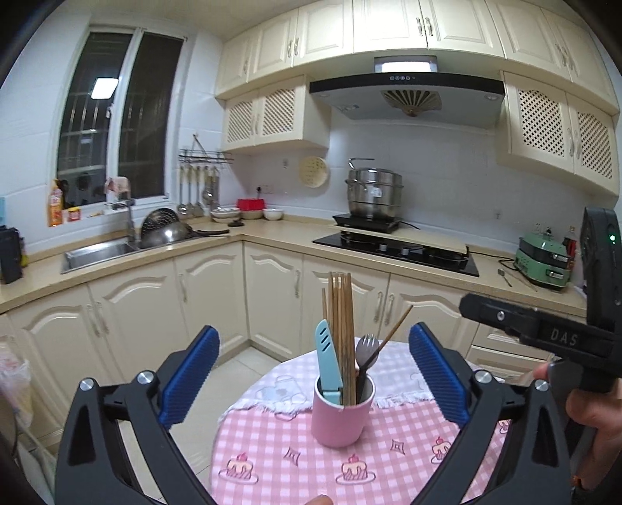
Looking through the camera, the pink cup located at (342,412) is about 245mm away.
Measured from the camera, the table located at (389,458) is 247mm away.
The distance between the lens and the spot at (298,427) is 312mm.
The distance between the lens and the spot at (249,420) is 315mm.
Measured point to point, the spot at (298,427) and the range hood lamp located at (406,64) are 1345mm apart.
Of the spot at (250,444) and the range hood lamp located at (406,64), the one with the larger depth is the range hood lamp located at (406,64).
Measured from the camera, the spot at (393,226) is 1144mm away.
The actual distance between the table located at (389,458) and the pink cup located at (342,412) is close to 133mm.
